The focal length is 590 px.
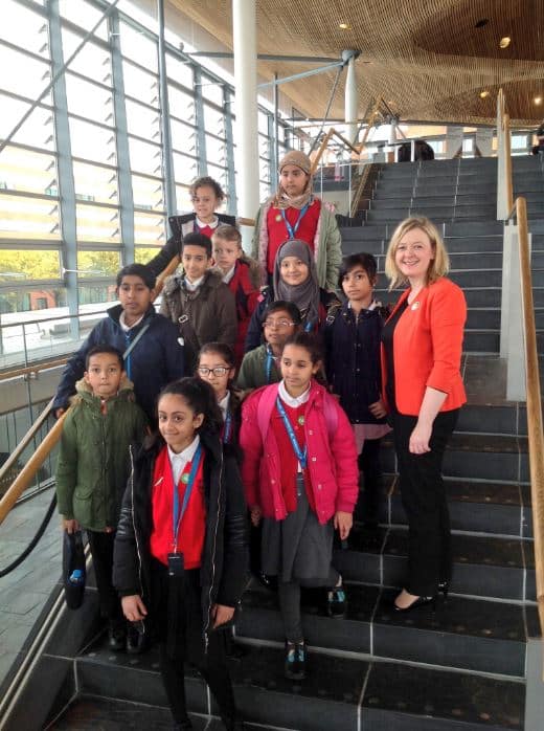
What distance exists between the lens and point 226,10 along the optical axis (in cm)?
1215

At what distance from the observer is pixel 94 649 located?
9.04ft

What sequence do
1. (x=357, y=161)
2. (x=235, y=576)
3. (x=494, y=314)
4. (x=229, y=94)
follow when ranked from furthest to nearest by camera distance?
(x=229, y=94), (x=357, y=161), (x=494, y=314), (x=235, y=576)

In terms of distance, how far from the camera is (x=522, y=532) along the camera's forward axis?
290 cm

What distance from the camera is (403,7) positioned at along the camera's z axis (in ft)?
41.7

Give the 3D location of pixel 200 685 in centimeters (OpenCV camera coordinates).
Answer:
(-30, 135, 250)

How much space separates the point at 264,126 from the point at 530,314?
60.8 ft

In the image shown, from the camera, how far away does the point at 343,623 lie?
257 centimetres

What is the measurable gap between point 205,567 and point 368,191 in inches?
274

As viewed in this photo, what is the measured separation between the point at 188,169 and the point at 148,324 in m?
12.1

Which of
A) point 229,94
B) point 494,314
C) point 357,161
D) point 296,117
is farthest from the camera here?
point 296,117

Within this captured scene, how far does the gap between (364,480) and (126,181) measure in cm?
999

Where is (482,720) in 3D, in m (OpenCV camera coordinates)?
(0.78, 1.30, 2.18)

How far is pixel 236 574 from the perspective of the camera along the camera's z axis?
213 centimetres

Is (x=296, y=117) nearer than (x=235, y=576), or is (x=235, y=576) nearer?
(x=235, y=576)

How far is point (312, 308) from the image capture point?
294cm

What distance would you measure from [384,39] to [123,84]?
7088 millimetres

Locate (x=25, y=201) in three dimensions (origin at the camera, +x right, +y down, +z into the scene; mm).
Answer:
(-3853, -2560, 9234)

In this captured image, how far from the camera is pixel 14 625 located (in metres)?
2.99

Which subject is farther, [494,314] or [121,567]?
[494,314]

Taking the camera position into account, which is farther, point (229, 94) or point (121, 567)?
point (229, 94)

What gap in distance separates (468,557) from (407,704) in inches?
28.9

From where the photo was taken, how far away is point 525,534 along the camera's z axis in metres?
2.89
